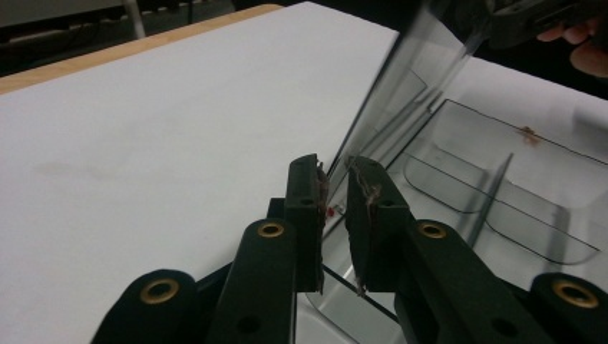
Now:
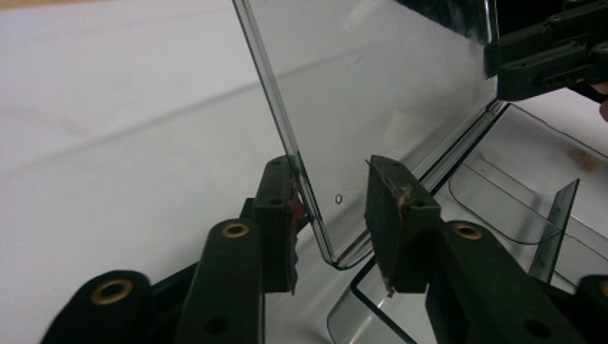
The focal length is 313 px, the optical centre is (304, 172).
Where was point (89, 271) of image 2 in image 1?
[126, 278]
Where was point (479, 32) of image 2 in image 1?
moved
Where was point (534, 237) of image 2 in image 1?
[479, 206]
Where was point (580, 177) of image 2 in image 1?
[526, 150]
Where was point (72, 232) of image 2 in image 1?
[109, 252]
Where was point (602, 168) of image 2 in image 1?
[548, 140]
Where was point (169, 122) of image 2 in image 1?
[171, 158]
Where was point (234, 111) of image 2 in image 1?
[222, 140]
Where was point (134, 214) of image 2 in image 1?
[152, 232]
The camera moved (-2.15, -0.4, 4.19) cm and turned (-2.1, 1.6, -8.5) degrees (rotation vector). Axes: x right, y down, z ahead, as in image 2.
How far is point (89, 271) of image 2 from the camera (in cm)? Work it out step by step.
Same point in image 1: (126, 278)
Lens distortion: small
Without the rotation = (126, 278) rotated by (2.1, -1.6, 8.5) degrees = (103, 239)
Shift in y = 239 - 271 = -32 px
Pixels from centre = 239 - 172 = 67 px
Depth = (focal length · move down - pixels from centre · move ahead) / shift = (313 · (-0.4) - 67 · 4.19) / (-32) = (-125.2 - 280.73) / (-32) = -405.93 / (-32) = 12.7 cm
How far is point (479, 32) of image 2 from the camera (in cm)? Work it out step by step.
Same point in image 1: it moved, so can't triangulate
Estimated depth ≈ 19.5 cm
